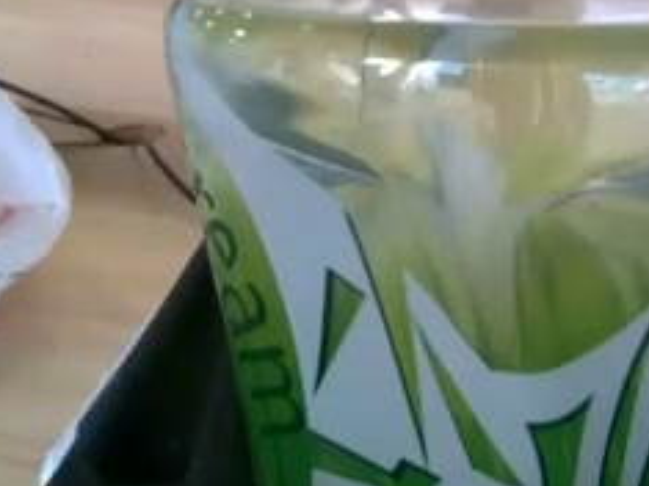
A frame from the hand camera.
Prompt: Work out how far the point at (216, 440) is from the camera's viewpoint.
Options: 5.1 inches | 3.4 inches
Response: 3.4 inches

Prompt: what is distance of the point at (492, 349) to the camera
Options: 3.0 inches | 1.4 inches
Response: 3.0 inches

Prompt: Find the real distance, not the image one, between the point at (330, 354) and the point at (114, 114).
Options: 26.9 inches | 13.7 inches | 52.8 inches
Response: 26.9 inches

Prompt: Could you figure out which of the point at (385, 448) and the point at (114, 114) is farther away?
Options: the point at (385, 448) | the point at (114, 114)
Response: the point at (114, 114)

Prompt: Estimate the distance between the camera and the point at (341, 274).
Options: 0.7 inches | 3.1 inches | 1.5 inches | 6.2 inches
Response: 3.1 inches

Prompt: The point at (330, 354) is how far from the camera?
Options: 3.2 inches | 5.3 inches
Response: 3.2 inches

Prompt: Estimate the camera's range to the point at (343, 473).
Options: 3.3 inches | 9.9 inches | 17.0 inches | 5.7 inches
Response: 3.3 inches

